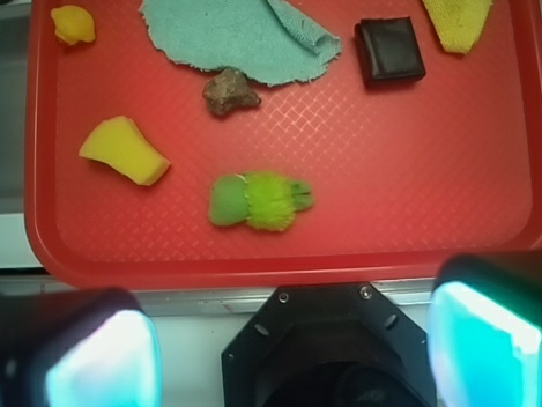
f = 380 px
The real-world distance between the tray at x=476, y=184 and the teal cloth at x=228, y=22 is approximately 23.4 cm.
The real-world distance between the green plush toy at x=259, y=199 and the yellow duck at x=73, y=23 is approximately 19.8 cm.
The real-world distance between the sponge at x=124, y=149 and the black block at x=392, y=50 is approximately 21.0 cm.
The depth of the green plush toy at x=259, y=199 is 26.1 cm.
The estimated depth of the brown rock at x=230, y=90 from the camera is 27.3 cm.
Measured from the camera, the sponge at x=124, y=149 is 27.2 cm away.
